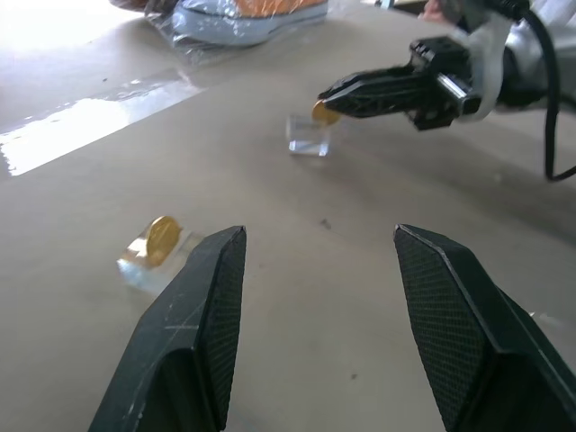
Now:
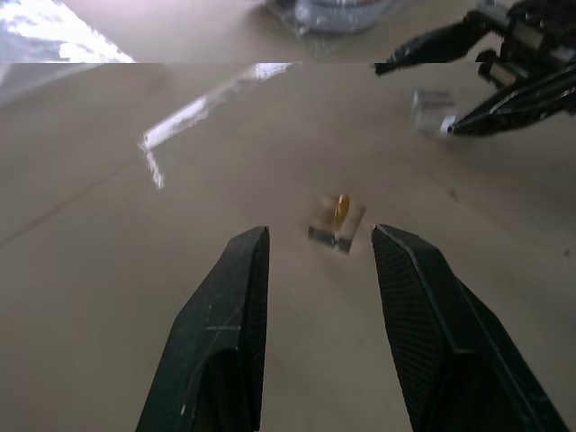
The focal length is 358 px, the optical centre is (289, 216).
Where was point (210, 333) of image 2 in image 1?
on the gripper
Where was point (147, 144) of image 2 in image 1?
out of view
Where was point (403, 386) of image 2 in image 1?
on the gripper
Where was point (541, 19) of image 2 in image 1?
moved
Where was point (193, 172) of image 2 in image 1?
out of view
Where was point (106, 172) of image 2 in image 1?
out of view
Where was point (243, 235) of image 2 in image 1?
on the gripper
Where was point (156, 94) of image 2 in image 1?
out of view
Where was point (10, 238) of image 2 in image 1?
out of view
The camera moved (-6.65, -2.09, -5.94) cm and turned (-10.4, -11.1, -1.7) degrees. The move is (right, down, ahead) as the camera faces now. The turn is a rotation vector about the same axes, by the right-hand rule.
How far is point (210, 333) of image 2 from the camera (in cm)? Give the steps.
In image 1: it moves with the camera, so can't triangulate
Estimated depth ≈ 6.1 cm
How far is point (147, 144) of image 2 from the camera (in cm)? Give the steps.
In image 1: out of view, so can't triangulate
Estimated depth ≈ 29.6 cm
